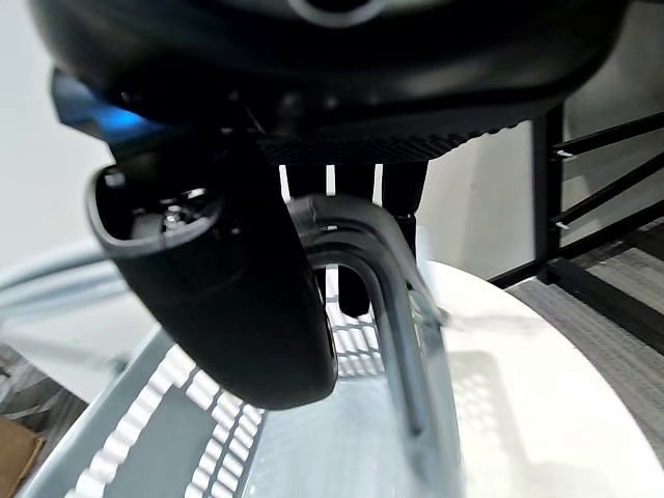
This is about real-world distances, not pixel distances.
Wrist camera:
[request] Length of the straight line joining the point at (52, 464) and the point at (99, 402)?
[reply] around 4.5 cm
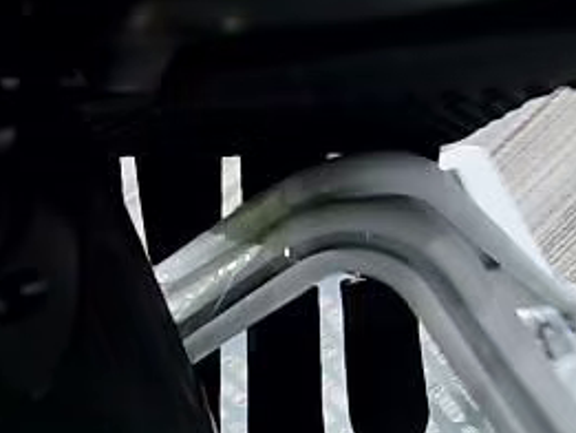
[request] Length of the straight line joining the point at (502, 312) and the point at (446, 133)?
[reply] around 2.2 cm
